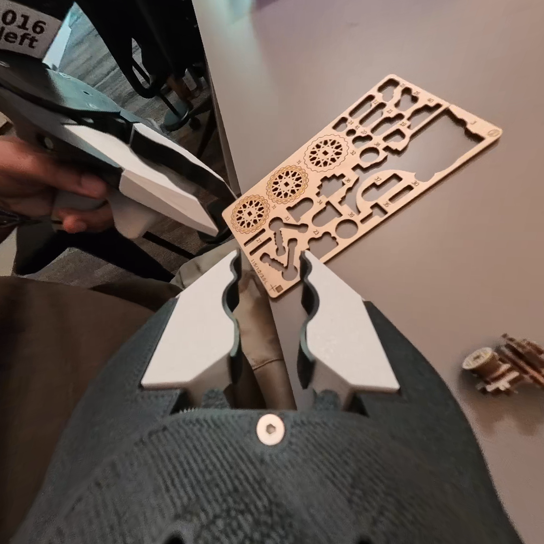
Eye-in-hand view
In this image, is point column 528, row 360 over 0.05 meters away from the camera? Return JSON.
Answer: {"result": true}
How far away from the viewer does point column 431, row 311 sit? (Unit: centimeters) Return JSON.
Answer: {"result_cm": 12.1}
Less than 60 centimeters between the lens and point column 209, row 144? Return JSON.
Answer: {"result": false}
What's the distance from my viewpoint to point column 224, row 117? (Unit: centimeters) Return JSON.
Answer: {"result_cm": 23.4}
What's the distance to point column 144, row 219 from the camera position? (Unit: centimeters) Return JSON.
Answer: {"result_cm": 16.3}
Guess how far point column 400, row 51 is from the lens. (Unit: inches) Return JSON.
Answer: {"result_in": 6.9}
